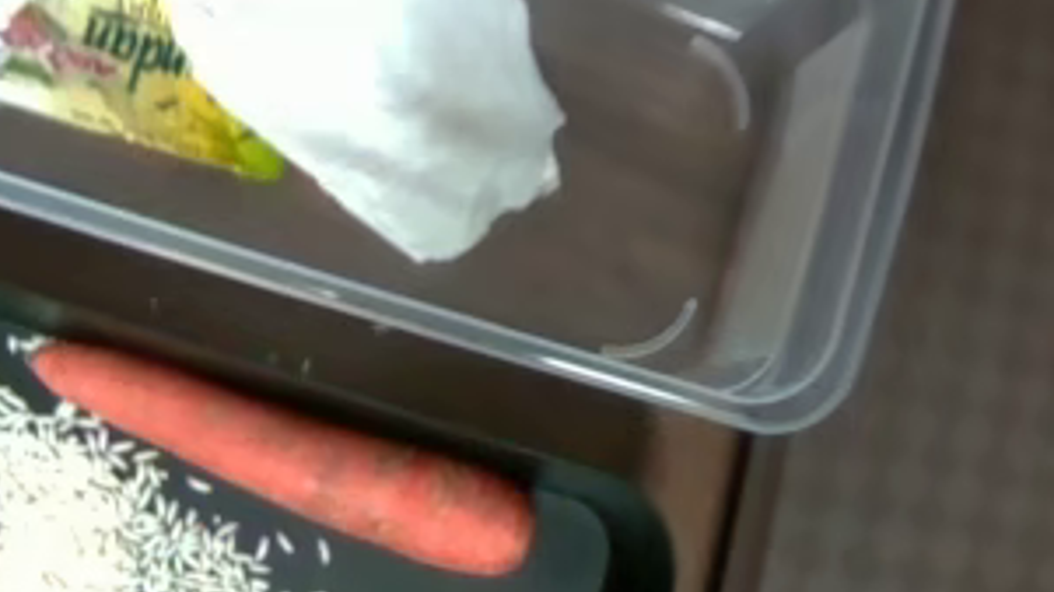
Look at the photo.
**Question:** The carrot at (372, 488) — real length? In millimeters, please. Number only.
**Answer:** 131

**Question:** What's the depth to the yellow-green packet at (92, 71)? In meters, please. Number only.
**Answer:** 0.295

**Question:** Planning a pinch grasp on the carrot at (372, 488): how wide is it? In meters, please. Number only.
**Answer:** 0.023

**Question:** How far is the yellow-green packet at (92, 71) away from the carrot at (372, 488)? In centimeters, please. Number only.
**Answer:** 13.1

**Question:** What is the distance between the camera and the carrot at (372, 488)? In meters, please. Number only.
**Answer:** 0.288

